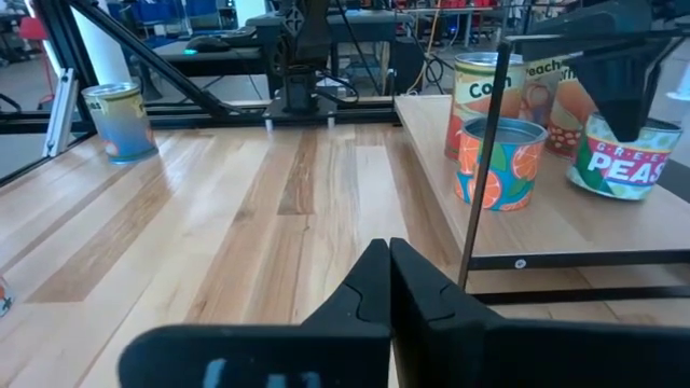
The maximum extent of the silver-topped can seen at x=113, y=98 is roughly four inches.
